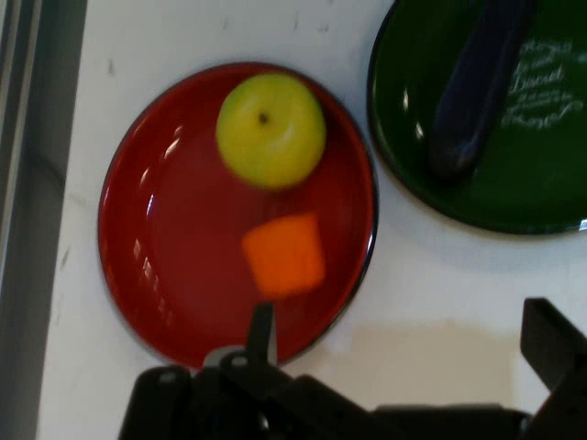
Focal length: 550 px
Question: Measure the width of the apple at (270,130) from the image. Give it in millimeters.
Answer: 85 mm.

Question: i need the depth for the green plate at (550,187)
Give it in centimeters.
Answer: 39.0 cm.

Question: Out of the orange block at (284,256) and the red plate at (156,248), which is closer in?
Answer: The orange block.

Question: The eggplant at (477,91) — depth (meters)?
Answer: 0.384 m.

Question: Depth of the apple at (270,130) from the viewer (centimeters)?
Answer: 40.2 cm.

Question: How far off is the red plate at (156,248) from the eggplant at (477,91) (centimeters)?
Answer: 29.2 cm.

